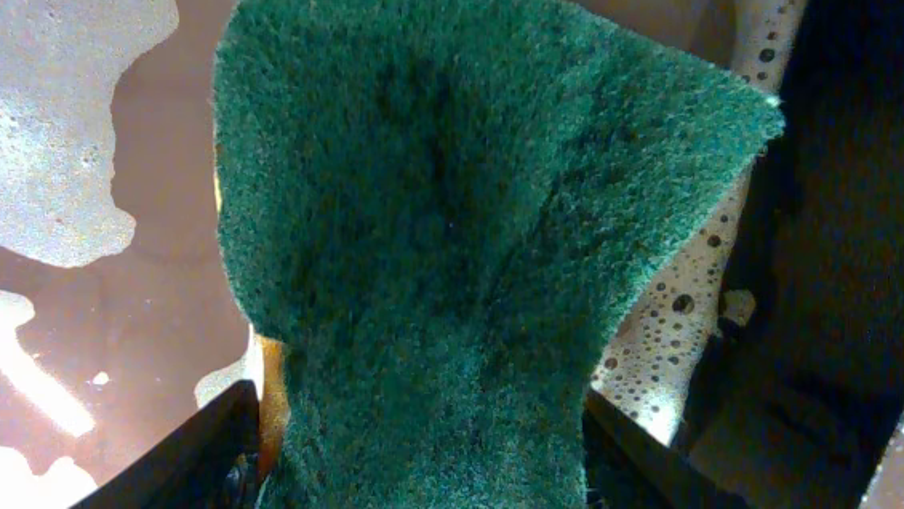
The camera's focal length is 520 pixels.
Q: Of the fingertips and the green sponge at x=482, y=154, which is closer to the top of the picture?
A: The green sponge at x=482, y=154.
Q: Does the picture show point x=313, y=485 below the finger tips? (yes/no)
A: Yes.
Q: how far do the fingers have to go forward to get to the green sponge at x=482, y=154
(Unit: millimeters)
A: Approx. 10 millimeters.
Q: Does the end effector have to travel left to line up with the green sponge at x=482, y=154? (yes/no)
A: No.
